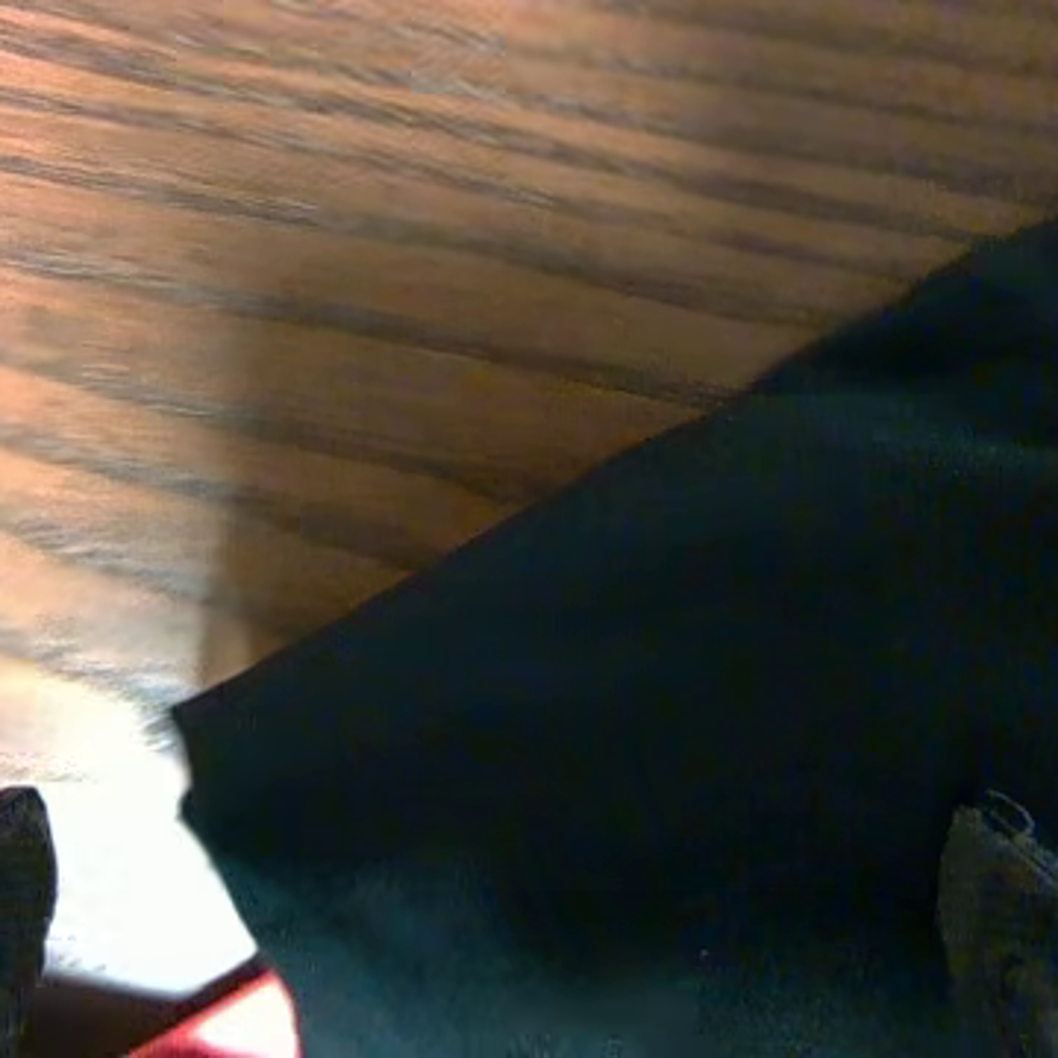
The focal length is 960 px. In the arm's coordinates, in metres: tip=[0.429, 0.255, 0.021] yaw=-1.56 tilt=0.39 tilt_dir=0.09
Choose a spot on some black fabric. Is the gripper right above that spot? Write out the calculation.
Black fabric: pixel (1030, 559)
Spot straight below the gripper: (503, 787)
Error right in the picture ≈ 0.065 m
Error up in the picture ≈ 0.030 m
Picture right, in the arm's axes = (cos(yaw), sin(yaw)) = (cos(-1.56), sin(-1.56)) = (0.011, -1.000)
Picture up, in the arm's axes = (-sin(yaw), cos(yaw)) = (1.000, 0.011)
Move = error right × picture right + error up × picture up = 0.065 × (0.011, -1.000) + 0.030 × (1.000, 0.011) = (0.031, -0.065) m
New position = tip + move = (0.429, 0.255) + (0.031, -0.065) = (0.460, 0.190) m
Length of the move = √(0.031² + (-0.065)²) = 0.072 m
Lined up (within 0.02 m)? 0.072 ≥ 0.02, so no
